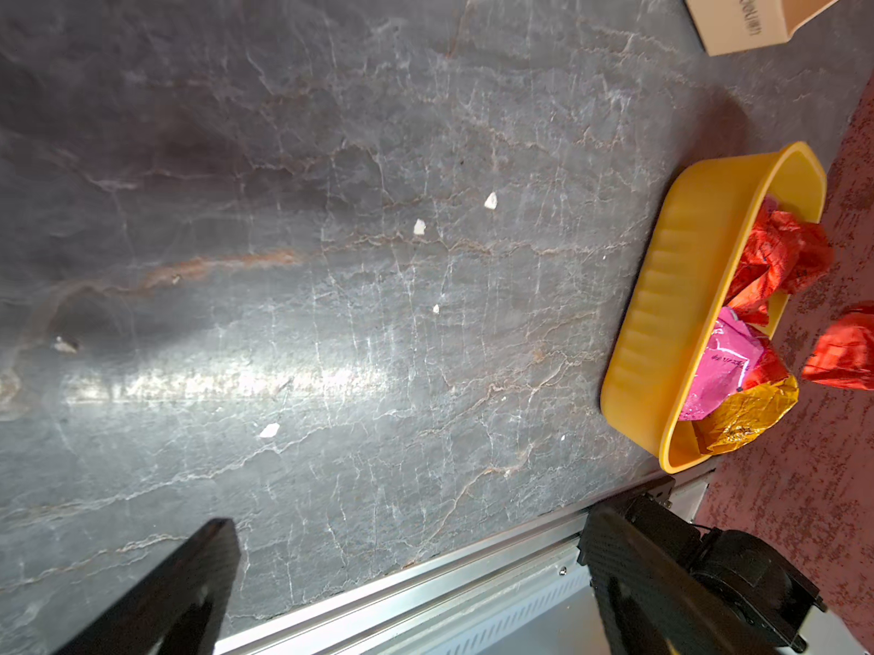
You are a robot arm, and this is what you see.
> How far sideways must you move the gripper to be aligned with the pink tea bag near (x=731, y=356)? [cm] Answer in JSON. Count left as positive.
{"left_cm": -23.0}
